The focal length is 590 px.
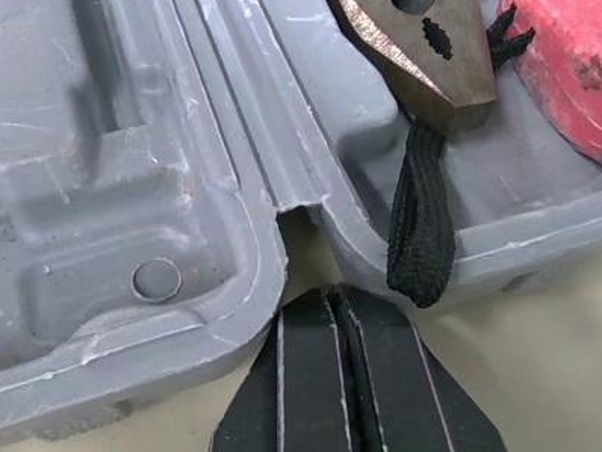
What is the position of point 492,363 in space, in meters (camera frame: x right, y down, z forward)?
(0.031, 0.022, 0.095)

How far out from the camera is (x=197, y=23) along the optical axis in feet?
0.348

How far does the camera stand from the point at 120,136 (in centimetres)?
10.2

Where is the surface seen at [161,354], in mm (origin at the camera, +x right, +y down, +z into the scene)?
(-18, 16, 74)

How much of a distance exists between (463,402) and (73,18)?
0.306ft

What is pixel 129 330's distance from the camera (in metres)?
0.074

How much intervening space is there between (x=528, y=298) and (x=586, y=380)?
1.6 cm

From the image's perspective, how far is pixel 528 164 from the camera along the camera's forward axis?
0.369 feet

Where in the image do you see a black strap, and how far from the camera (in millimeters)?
(419, 212), 88 millimeters

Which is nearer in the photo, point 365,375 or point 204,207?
point 365,375

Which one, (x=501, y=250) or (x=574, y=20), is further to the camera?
(x=574, y=20)

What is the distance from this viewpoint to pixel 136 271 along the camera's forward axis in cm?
9.7

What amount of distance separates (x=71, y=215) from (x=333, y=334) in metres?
0.048

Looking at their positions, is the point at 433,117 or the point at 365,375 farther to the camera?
the point at 433,117

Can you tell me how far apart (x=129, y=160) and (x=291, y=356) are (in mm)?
45

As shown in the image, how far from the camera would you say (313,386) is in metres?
0.070

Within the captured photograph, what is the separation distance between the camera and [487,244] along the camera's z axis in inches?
3.47

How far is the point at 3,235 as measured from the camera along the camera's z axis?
0.096 meters
